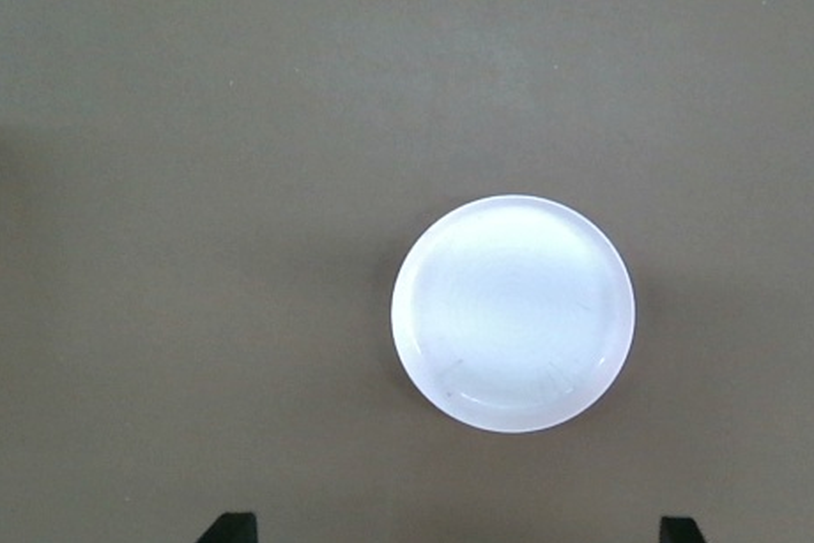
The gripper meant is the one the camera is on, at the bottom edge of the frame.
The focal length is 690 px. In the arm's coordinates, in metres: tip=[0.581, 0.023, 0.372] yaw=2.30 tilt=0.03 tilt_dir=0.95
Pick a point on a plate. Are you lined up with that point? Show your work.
Plate: at (512, 298)
Spot straight below the gripper: (488, 291)
Error right in the picture ≈ 0.018 m
Error up in the picture ≈ -0.005 m
Picture right, in the arm's axes = (cos(yaw), sin(yaw)) = (cos(2.30), sin(2.30)) = (-0.666, 0.746)
Picture up, in the arm's axes = (-sin(yaw), cos(yaw)) = (-0.746, -0.666)
Move = error right × picture right + error up × picture up = 0.018 × (-0.666, 0.746) + (-0.005) × (-0.746, -0.666) = (-0.008, 0.017) m
Target = tip + move = (0.581, 0.023) + (-0.008, 0.017) = (0.573, 0.040) m
Distance to move = √((-0.008)² + 0.017²) = 0.019 m
Lined up (within 0.02 m)? 0.019 < 0.02, so yes
